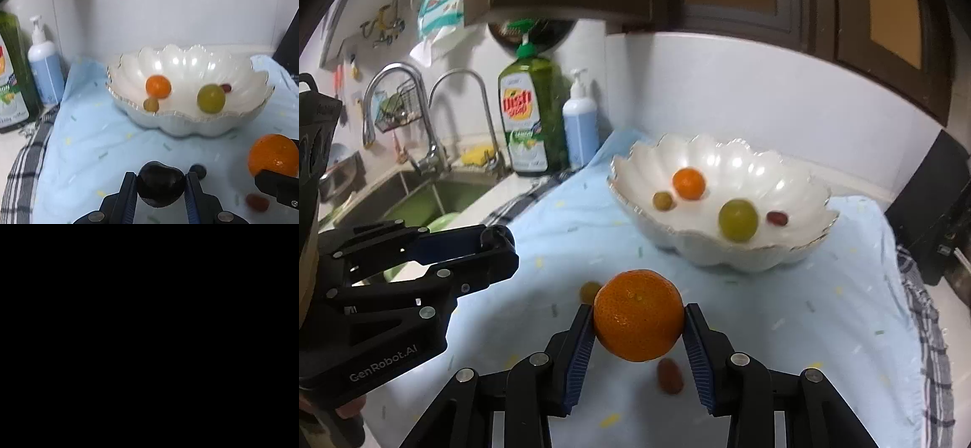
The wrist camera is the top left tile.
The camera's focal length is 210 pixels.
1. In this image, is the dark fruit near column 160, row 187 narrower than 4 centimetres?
Yes.
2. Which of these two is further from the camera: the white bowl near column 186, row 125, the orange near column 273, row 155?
I think the white bowl.
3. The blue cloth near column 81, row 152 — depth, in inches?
Its depth is about 11.1 inches.
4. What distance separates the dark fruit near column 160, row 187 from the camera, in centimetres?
11.2 centimetres or so.
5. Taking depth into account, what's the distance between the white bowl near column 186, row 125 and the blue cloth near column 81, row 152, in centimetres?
Roughly 15.3 centimetres.
